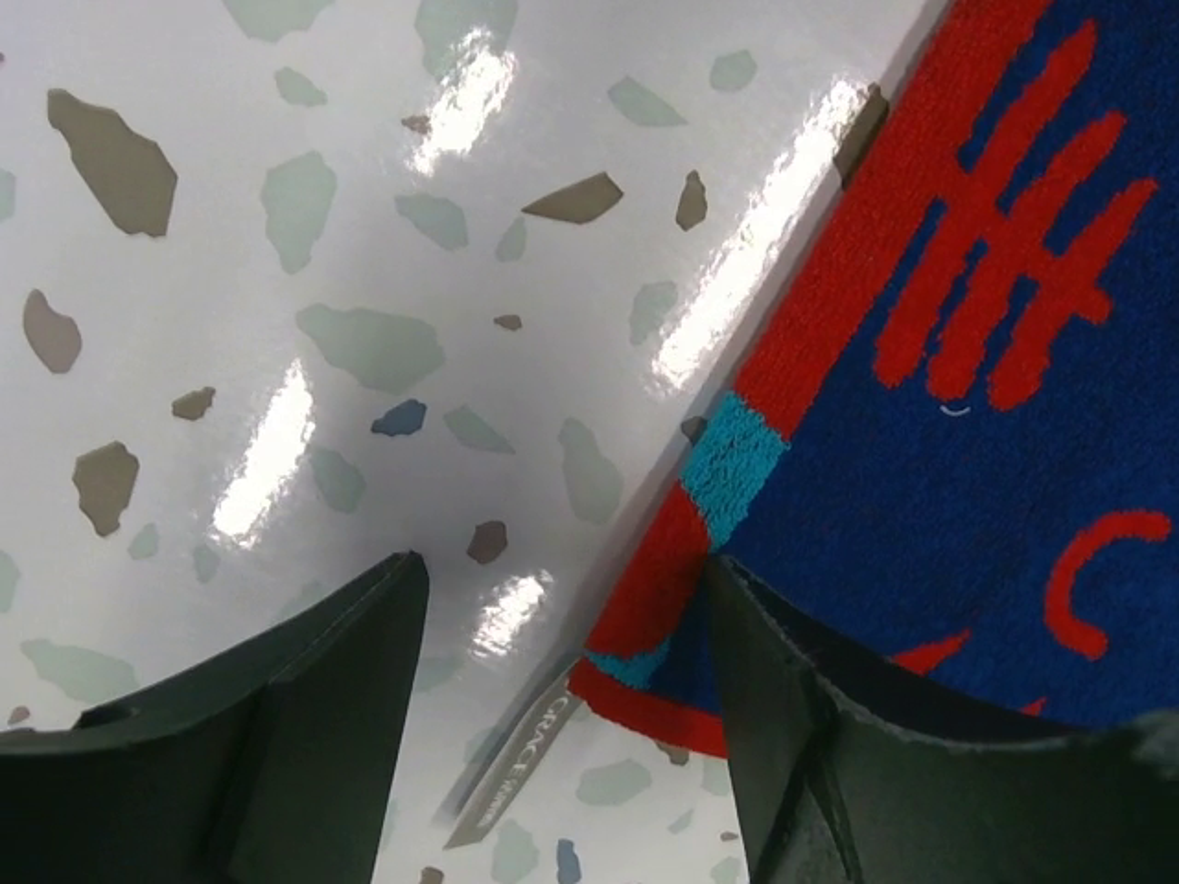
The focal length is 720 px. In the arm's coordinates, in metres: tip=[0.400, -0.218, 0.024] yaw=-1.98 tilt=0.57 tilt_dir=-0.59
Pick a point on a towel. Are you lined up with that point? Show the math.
Towel: pixel (934, 455)
Going straight down, the gripper lands at: (558, 550)
Offset right in the picture ≈ 0.082 m
Offset up in the picture ≈ 0.021 m
Picture right, in the arm's axes = (cos(yaw), sin(yaw)) = (cos(-1.98), sin(-1.98)) = (-0.398, -0.917)
Picture up, in the arm's axes = (-sin(yaw), cos(yaw)) = (0.917, -0.398)
Move = offset right * picture right + offset up * picture up = 0.082 * (-0.398, -0.917) + 0.021 * (0.917, -0.398) = (-0.013, -0.084) m
Target = tip + move = (0.400, -0.218) + (-0.013, -0.084) = (0.387, -0.302) m
Length of the move = sqrt((-0.013)^2 + (-0.084)^2) = 0.085 m
Lined up (within 0.02 m)? 0.085 >= 0.02, so no
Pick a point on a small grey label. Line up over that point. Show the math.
Small grey label: pixel (546, 717)
Going straight down, the gripper lands at: (558, 550)
Offset right in the picture ≈ -0.003 m
Offset up in the picture ≈ -0.043 m
Picture right, in the arm's axes = (cos(yaw), sin(yaw)) = (cos(-1.98), sin(-1.98)) = (-0.398, -0.917)
Picture up, in the arm's axes = (-sin(yaw), cos(yaw)) = (0.917, -0.398)
Move = offset right * picture right + offset up * picture up = -0.003 * (-0.398, -0.917) + (-0.043) * (0.917, -0.398) = (-0.038, 0.020) m
Target = tip + move = (0.400, -0.218) + (-0.038, 0.020) = (0.362, -0.198) m
Length of the move = sqrt((-0.038)^2 + 0.020^2) = 0.043 m
Lined up before the move (within 0.02 m)? 0.043 >= 0.02, so no
